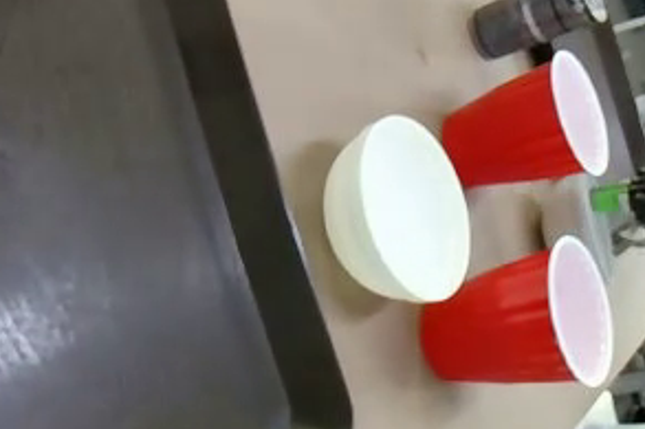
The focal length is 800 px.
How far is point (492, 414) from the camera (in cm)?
59.5
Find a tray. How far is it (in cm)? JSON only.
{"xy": [34, 342], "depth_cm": 28.4}
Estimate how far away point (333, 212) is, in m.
0.443
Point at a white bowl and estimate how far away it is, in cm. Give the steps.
Position in the image: (395, 207)
Edge pixels: (384, 120), (407, 299)
Apparent span = √((407 − 384)² + (299 − 120)²) = 180 px
Physical span ≈ 10.4 cm
Distance from the camera = focal length × physical span / apparent span = 800 × 10.4 / 180 = 46.2 cm
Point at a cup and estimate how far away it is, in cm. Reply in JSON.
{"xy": [533, 320], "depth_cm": 47.8}
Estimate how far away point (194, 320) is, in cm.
36.2
